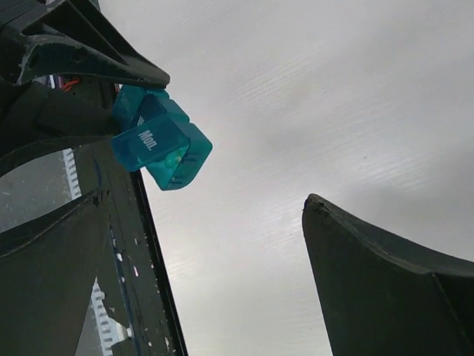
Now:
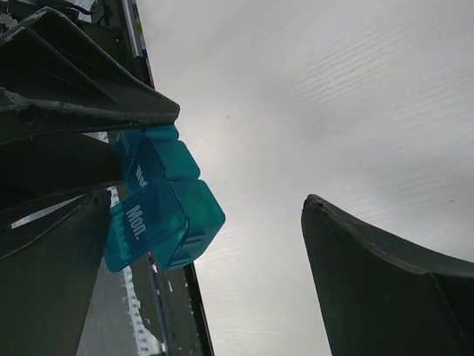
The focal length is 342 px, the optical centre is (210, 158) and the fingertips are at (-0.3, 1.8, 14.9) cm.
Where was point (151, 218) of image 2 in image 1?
[160, 137]
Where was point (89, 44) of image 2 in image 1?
[106, 21]
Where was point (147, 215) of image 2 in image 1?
[156, 135]
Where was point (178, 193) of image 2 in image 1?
[178, 124]
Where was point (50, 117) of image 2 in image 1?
[89, 61]
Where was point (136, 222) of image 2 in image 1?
[148, 140]
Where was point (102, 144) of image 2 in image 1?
[101, 110]
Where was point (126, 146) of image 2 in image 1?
[127, 105]
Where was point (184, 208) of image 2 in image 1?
[184, 133]
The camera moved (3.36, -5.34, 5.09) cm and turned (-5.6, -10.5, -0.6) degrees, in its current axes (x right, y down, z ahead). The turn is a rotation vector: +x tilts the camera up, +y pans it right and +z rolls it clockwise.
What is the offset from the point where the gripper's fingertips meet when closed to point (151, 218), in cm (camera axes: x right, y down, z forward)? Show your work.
Same point in image 1: (160, 137)
Lens distortion: small
Without the rotation = (160, 137) rotated by (5.6, 10.5, 0.6) degrees = (223, 103)
Parallax in y = 103 − 218 = -115 px
Pixels from centre = 103 − 158 = -55 px
Depth = (focal length × move down − pixels from centre × move ahead) / parallax = (342 × (-5.34) − (-55) × 5.09) / (-115) = (-1826.28 − (-279.95)) / (-115) = -1546.33 / (-115) = 13.4 cm
Right of the camera = (x − centre x) × depth / focal length = (151 − 210) × 13.4 / 342 = -2.3 cm
Down from the camera = (y − centre y) × depth / focal length = (218 − 158) × 13.4 / 342 = 2.4 cm
From the fingertips = (right, down, depth) − fingertips = (-2.3, 2.4, 13.4) − (-0.3, 1.8, 14.9) = (-2.0, 0.6, -1.5) cm
Between the fingers? maybe
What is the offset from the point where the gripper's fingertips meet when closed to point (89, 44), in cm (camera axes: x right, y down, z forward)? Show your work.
Same point in image 1: (106, 21)
Lens distortion: small
Without the rotation = (106, 21) rotated by (5.6, 10.5, 0.6) degrees = (170, -14)
Parallax in x = 170 − 89 = 81 px
Pixels from centre = 170 − 210 = -40 px
Depth = (focal length × move right − pixels from centre × move ahead) / parallax = (342 × 3.36 − (-40) × 5.09) / 81 = (1149.12 − (-203.6)) / 81 = 1352.72 / 81 = 16.7 cm
Right of the camera = (x − centre x) × depth / focal length = (89 − 210) × 16.7 / 342 = -5.9 cm
Down from the camera = (y − centre y) × depth / focal length = (44 − 158) × 16.7 / 342 = -5.6 cm
From the fingertips = (right, down, depth) − fingertips = (-5.9, -5.6, 16.7) − (-0.3, 1.8, 14.9) = (-5.6, -7.4, 1.8) cm
Between the fingers? no
